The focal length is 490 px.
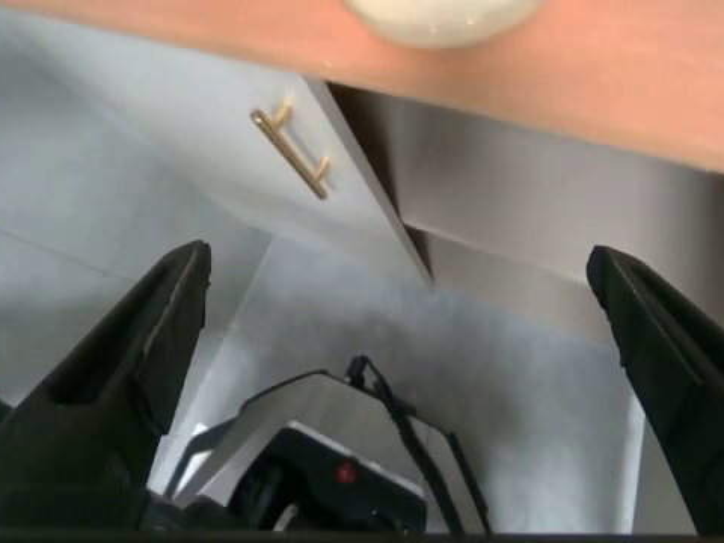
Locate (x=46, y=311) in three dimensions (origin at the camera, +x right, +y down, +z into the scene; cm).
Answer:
(-45.4, 5.8, 70.8)

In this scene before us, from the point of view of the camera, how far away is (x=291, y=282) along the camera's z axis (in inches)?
44.17

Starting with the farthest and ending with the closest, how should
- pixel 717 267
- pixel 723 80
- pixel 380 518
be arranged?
pixel 380 518, pixel 717 267, pixel 723 80

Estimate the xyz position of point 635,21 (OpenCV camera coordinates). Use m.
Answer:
(0.145, -0.132, 0.258)

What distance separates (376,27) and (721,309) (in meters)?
0.486

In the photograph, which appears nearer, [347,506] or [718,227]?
[718,227]

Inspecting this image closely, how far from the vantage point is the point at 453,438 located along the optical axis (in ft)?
2.984

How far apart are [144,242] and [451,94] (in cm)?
65.5

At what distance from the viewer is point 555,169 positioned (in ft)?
2.002

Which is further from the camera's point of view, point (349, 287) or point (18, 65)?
point (349, 287)

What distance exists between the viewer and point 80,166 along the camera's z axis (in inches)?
25.43

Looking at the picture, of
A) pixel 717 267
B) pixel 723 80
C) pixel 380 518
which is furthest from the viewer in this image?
pixel 380 518

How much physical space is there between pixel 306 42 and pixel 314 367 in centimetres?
84.9

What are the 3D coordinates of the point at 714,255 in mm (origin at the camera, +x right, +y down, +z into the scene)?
(388, -17, 537)

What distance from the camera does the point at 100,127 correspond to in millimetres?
645

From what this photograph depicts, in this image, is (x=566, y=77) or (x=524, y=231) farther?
(x=524, y=231)

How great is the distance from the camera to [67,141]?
617 millimetres

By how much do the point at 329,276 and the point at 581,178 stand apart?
2.005ft

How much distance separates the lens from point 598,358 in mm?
896

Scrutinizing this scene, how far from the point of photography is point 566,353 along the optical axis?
91.4 cm

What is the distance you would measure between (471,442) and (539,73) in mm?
822

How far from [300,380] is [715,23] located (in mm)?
867

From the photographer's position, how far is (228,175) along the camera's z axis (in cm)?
66.3
